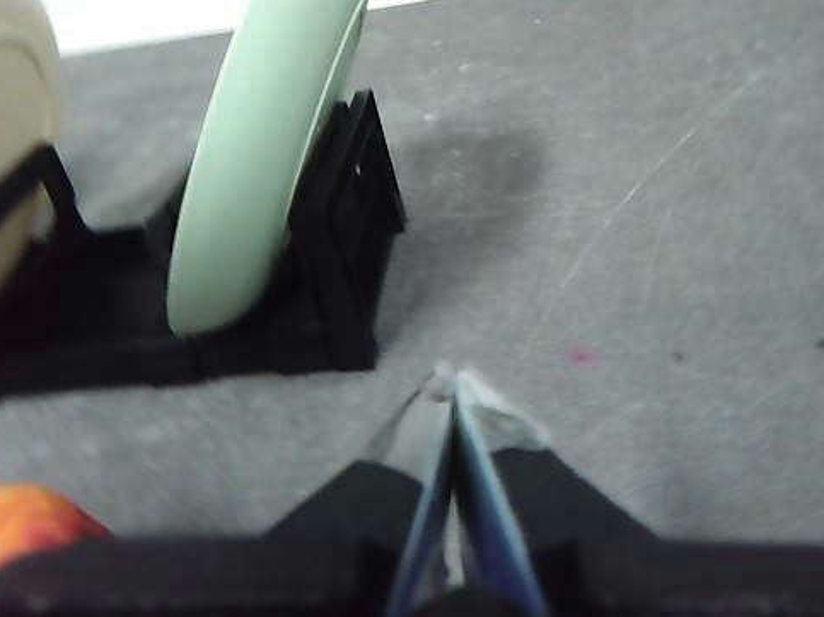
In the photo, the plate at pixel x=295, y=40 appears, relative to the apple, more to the right.
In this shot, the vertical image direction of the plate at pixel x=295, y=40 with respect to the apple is up.
